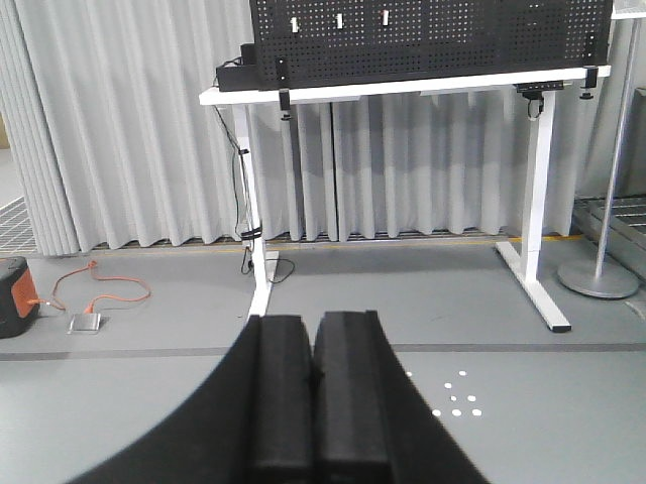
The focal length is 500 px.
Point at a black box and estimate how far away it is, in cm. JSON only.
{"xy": [15, 294], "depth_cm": 181.8}
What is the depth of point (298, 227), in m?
2.384
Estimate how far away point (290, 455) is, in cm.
8.0
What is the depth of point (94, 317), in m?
1.872
